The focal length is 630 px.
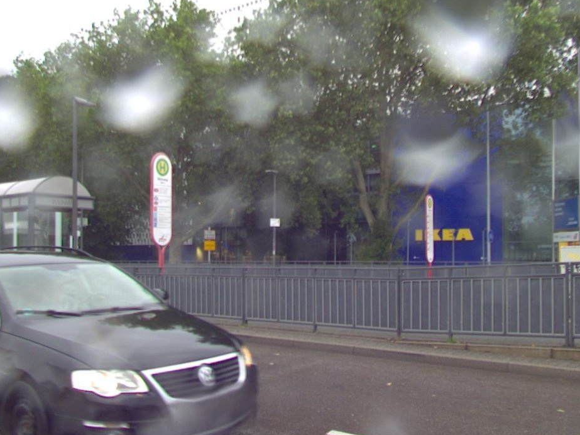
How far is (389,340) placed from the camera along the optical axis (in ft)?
28.1

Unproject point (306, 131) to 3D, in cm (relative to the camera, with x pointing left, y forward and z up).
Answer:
(-82, 3187, 417)

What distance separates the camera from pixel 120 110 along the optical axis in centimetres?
4254

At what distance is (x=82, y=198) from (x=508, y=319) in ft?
36.9

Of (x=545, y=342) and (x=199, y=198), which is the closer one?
(x=545, y=342)

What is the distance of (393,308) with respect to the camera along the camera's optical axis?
8.66m

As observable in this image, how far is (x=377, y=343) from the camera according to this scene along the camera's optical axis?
8.46 meters

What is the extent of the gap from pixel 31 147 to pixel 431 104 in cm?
2758

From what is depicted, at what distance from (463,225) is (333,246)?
47.7ft

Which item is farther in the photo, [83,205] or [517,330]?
[83,205]

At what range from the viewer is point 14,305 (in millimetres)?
5880

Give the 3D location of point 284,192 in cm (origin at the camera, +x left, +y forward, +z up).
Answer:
(48, 4595, 177)

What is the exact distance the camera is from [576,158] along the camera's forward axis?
37505 millimetres

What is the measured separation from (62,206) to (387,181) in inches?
950

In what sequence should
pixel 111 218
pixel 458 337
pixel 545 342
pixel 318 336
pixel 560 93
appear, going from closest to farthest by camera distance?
pixel 545 342
pixel 458 337
pixel 318 336
pixel 560 93
pixel 111 218

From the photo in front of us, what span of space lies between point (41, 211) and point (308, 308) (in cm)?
1081

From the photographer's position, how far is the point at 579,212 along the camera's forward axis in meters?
30.3

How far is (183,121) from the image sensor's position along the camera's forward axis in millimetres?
38574

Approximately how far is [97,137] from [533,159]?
2655cm

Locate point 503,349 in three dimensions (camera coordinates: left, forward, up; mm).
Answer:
(-2534, 7621, -1539)

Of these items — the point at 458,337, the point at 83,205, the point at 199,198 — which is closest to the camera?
the point at 458,337

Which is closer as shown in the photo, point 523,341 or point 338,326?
point 523,341

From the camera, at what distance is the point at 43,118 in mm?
38369
